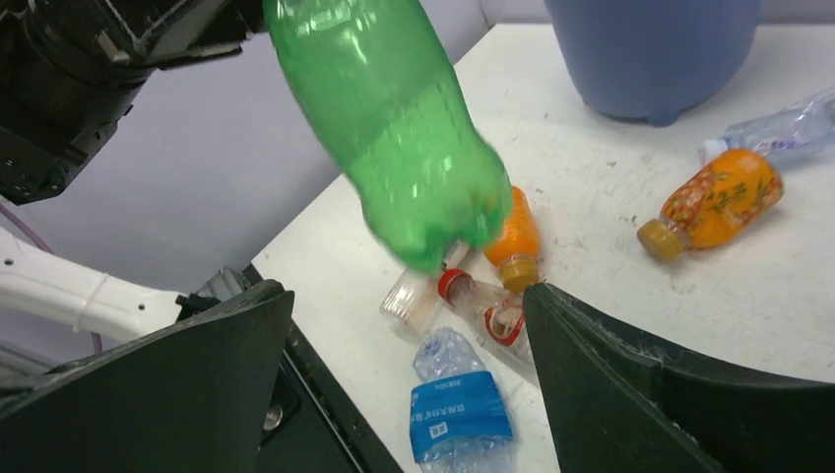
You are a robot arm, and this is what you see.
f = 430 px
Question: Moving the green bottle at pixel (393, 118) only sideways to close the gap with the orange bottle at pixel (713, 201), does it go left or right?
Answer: Right

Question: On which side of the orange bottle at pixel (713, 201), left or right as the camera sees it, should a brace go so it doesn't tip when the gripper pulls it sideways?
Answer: Left

